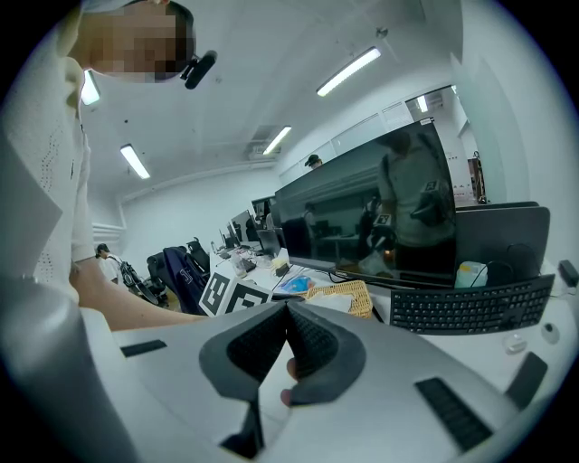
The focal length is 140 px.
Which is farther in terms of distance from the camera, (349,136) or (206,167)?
(206,167)

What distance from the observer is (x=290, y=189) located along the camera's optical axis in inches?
21.40

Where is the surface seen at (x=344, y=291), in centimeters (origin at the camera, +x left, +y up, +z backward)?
(-16.0, -16.9, -36.0)

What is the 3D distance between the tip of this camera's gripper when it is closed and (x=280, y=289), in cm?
52.0

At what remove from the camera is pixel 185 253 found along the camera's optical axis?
0.815m

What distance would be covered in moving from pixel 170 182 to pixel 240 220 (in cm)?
328.4

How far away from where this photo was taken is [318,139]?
2879 millimetres

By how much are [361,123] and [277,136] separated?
1.827 metres

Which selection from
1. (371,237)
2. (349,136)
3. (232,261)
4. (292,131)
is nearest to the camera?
(371,237)

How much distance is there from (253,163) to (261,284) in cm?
410.6

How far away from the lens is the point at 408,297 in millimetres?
225

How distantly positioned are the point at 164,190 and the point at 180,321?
429.2cm

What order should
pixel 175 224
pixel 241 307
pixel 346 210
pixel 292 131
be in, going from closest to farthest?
pixel 241 307, pixel 346 210, pixel 175 224, pixel 292 131

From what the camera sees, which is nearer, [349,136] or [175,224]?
[349,136]

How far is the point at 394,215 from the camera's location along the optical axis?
0.862ft

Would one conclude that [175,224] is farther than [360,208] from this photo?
Yes

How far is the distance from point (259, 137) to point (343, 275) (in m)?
4.483

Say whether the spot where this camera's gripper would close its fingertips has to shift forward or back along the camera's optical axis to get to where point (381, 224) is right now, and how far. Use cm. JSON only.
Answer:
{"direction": "forward", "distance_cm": 18.8}

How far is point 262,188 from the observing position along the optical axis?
4.368 m

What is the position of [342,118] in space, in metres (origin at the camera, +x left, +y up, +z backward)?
(-1.114, 2.382, -2.238)

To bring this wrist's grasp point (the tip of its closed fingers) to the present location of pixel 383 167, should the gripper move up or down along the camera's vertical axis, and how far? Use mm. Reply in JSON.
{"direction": "up", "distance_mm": 202}

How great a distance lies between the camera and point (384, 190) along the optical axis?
10.59 inches

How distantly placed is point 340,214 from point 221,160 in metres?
4.419

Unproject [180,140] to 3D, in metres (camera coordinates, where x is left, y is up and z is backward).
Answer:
(2.423, 2.074, -2.215)

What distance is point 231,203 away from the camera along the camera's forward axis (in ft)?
12.509

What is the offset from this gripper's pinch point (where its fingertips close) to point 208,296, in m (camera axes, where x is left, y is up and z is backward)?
(0.110, -0.039, -0.065)

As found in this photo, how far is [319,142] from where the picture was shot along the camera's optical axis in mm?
2897
